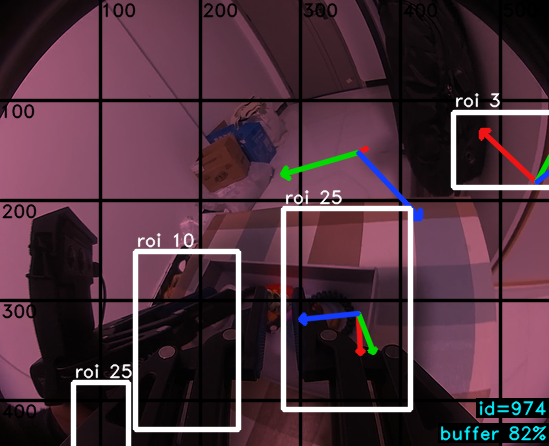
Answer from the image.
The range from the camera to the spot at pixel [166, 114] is 945 mm.
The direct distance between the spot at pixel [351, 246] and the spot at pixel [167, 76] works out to 1436 mm.
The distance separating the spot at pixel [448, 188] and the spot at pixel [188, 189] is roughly 1213 mm.
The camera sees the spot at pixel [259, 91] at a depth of 1715 mm.
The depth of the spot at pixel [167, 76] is 882 mm.
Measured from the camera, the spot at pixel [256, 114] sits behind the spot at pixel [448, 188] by 916 mm.
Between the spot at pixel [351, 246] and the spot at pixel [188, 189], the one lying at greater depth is the spot at pixel [188, 189].
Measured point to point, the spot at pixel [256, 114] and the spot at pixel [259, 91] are 794 mm apart.
